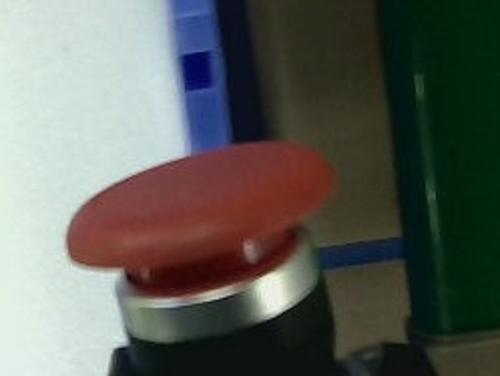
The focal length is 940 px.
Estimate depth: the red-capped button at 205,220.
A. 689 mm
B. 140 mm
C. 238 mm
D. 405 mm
B
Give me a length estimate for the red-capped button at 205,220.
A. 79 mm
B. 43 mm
B
